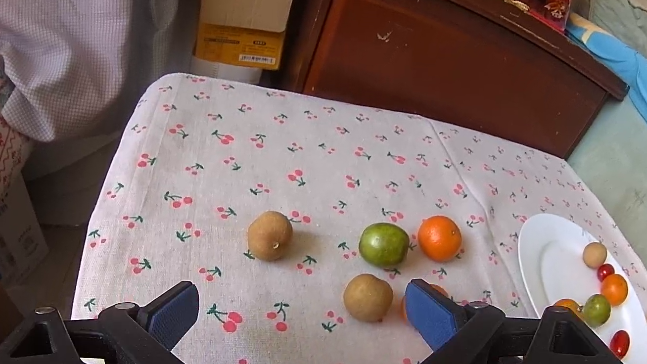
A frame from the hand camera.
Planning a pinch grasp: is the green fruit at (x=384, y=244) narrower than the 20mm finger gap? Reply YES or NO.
NO
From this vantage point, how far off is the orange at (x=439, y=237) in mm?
242mm
